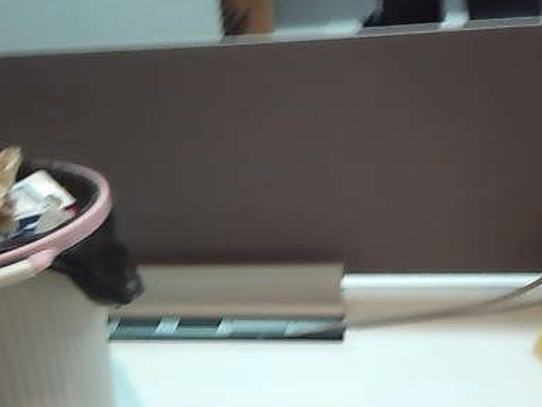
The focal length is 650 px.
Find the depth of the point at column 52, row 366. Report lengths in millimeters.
482 millimeters

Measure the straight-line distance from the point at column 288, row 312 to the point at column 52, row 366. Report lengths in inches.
15.8 inches

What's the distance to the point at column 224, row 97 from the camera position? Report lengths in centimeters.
79.5 centimeters

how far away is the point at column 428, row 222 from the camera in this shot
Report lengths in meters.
0.839 meters

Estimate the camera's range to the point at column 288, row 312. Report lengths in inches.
32.9 inches

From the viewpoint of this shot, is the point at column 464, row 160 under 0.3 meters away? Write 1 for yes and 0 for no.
0

